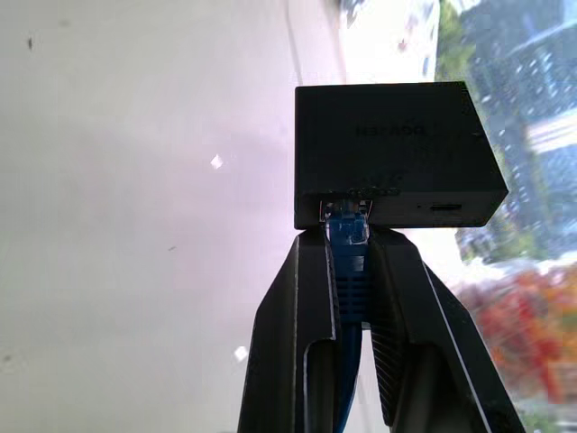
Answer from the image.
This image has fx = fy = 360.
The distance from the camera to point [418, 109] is 10 centimeters.
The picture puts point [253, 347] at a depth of 6 centimeters.
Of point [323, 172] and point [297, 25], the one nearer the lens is point [323, 172].
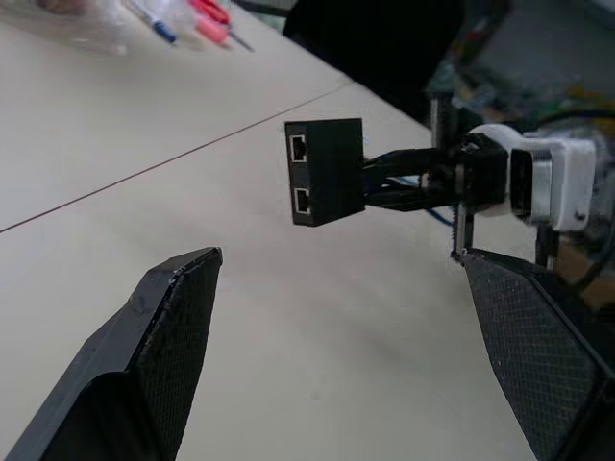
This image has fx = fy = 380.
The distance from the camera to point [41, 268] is 19 centimeters.
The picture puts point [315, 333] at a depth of 24 centimeters.
